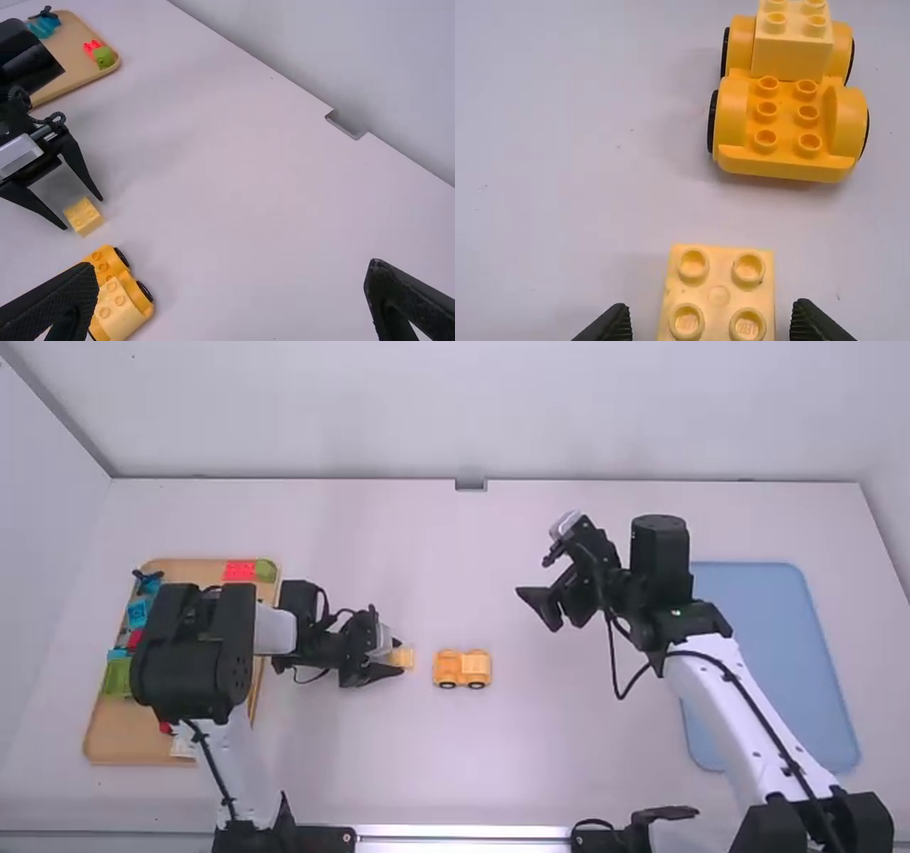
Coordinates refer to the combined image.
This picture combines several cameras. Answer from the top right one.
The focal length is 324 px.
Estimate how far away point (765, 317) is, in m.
0.087
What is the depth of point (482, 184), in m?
0.139
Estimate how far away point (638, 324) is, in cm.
10.8
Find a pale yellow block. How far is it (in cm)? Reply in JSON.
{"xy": [790, 51], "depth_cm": 13.3}
